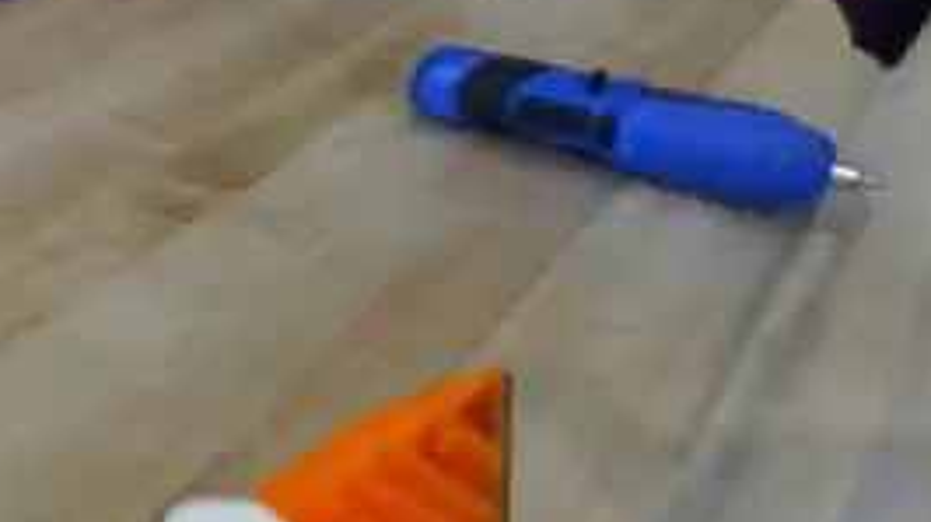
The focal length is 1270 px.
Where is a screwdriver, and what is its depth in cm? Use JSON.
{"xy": [624, 117], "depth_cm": 59.8}
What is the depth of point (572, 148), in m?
0.61
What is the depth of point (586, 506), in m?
0.42
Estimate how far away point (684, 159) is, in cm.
59.5
